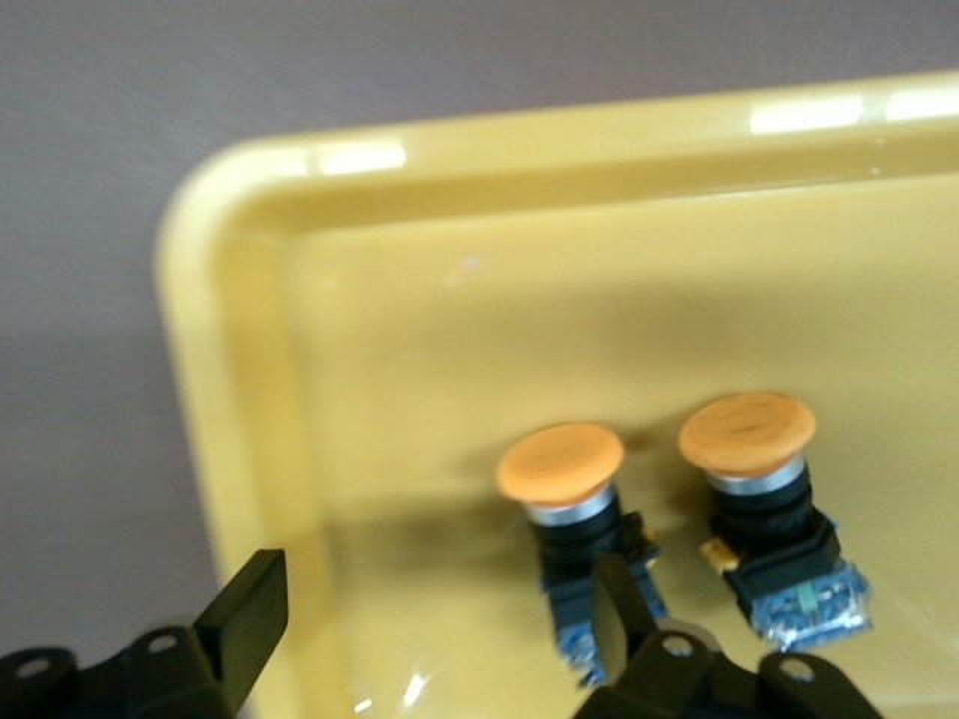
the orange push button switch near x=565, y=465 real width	38 millimetres
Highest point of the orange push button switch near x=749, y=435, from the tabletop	29 millimetres
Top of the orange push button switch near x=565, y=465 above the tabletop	26 millimetres
